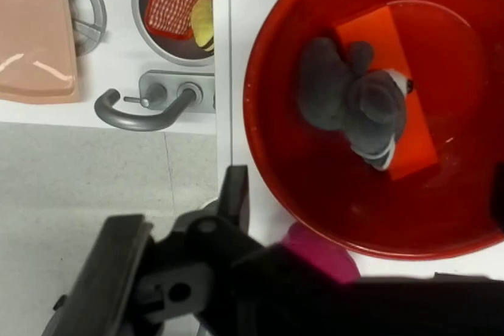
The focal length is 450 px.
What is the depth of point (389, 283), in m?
0.097
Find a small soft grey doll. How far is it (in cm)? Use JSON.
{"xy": [350, 97], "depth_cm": 20.5}
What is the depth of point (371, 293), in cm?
8.4
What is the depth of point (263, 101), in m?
0.211
